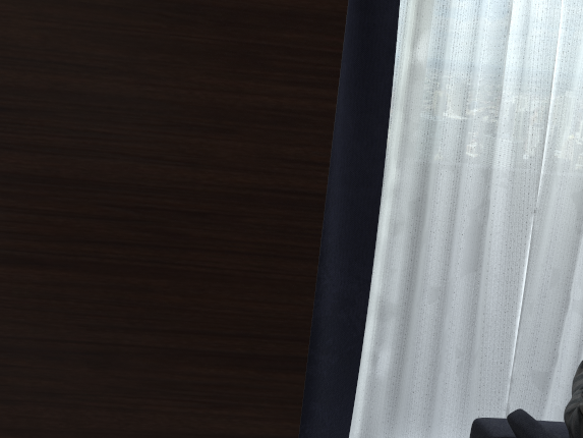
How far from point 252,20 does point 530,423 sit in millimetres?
1674

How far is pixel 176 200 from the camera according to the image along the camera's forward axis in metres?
1.45

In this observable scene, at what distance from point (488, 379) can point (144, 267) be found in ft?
7.53

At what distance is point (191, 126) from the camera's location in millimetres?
1436

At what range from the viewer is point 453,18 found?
3268 mm

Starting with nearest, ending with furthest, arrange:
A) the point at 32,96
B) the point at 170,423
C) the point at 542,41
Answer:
the point at 32,96, the point at 170,423, the point at 542,41

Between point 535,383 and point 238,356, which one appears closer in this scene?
point 238,356

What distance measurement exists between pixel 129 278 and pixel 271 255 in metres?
0.24

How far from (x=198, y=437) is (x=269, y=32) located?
0.68m

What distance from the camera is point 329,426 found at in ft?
10.9

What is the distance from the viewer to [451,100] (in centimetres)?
331

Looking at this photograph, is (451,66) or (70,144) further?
(451,66)

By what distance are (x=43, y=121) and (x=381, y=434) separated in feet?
7.73

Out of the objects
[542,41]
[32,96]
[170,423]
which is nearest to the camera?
[32,96]

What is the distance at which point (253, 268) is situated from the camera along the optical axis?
149 centimetres

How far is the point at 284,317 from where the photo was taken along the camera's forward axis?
1510mm

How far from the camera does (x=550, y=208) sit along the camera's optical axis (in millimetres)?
3419

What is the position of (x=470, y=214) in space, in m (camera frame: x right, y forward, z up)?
(0.65, 3.36, 0.02)

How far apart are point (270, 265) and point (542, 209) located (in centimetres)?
212

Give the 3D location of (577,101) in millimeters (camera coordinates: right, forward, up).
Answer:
(1049, 3399, 435)

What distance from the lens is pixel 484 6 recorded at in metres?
3.27

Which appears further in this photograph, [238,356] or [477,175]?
[477,175]

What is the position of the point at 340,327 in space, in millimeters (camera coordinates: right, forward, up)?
(173, 3265, -389)
